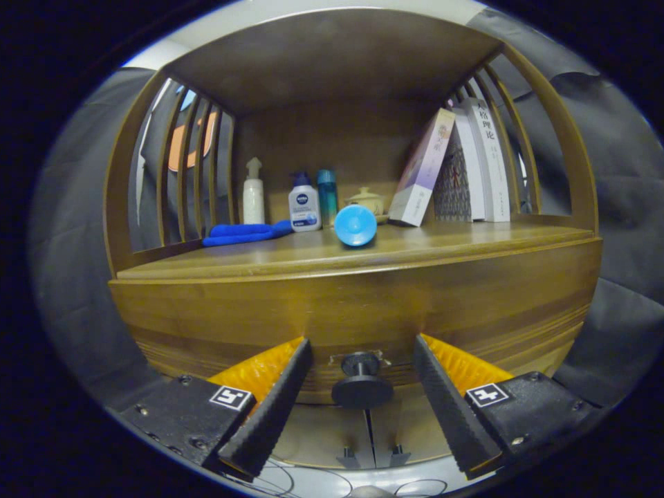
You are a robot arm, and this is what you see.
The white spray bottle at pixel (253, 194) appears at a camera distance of 48.6 cm.
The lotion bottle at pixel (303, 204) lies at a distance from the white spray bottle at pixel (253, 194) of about 13.0 cm.
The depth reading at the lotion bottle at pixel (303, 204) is 47.2 cm.
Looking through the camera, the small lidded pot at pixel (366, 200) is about 48.9 cm away.
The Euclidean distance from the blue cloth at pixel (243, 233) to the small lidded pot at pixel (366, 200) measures 27.8 cm.
